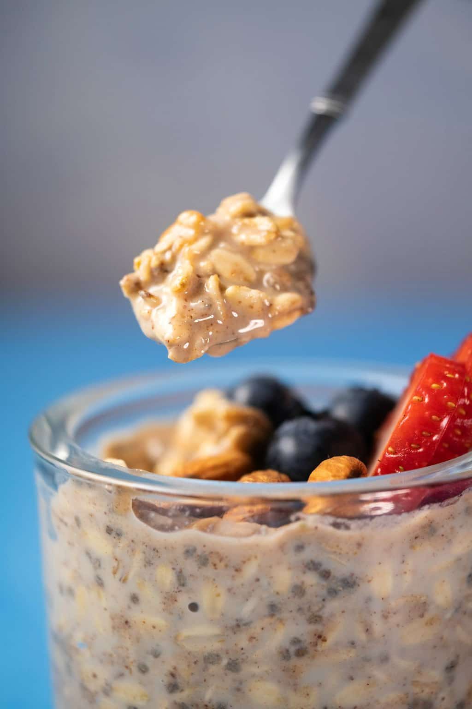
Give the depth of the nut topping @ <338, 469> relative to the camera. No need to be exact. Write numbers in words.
eight inches
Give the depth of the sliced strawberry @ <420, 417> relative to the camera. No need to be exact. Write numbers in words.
eight inches
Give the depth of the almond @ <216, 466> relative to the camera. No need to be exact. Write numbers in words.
nine inches
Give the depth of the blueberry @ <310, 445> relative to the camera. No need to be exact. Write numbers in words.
nine inches
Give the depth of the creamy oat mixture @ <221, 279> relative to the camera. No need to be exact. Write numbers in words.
eight inches
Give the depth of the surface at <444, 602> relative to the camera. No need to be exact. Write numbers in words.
eight inches
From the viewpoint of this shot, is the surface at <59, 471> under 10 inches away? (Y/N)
Y
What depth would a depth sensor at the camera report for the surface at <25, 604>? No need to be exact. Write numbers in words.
eleven inches
